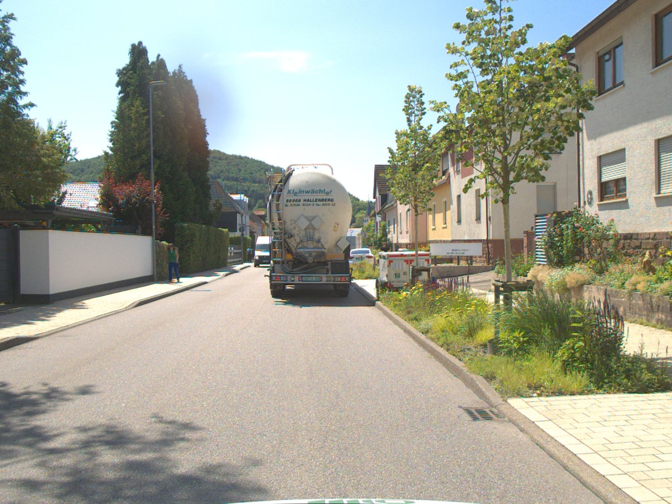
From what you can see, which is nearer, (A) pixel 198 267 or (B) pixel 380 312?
(B) pixel 380 312

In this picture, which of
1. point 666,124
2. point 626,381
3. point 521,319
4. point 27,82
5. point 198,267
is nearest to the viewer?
point 626,381

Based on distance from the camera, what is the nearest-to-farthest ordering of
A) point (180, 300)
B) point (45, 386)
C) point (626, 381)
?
point (626, 381) < point (45, 386) < point (180, 300)

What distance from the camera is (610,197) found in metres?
19.6

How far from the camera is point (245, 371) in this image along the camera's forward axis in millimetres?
8519

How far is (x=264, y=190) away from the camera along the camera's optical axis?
19077 millimetres

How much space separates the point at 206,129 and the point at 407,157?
3412 cm

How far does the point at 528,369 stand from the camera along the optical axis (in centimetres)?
738

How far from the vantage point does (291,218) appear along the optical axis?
62.9 ft

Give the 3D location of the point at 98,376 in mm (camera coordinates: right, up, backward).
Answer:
(-2905, -1452, -8254)

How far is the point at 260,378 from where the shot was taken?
819 cm

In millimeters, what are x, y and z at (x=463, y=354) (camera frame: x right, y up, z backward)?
(1706, -1311, -9149)

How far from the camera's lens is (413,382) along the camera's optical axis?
7.94m

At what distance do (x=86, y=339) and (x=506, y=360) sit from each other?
7.35m

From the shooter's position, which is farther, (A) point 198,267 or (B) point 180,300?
(A) point 198,267

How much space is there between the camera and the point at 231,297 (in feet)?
70.9

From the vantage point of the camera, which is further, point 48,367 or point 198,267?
point 198,267

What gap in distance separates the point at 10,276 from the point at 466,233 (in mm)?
24830

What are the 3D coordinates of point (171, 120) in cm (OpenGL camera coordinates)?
(-1010, 771, -4147)

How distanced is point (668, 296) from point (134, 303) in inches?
521

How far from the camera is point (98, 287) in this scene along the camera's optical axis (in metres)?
21.5

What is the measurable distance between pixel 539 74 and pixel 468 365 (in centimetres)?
375

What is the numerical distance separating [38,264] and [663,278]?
47.7 feet
